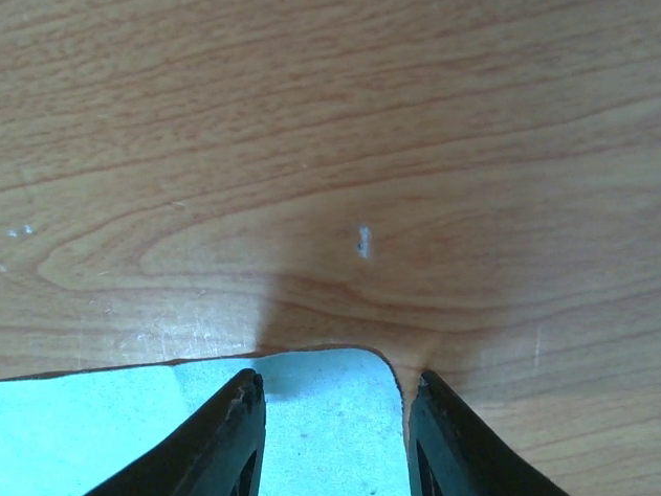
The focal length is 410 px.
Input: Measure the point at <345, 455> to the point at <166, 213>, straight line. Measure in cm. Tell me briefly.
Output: Somewhere around 7.5cm.
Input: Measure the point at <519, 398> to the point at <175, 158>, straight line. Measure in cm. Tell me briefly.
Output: Somewhere around 9.2cm.
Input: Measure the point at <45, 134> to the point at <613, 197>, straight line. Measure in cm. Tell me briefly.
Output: Somewhere around 11.2cm.
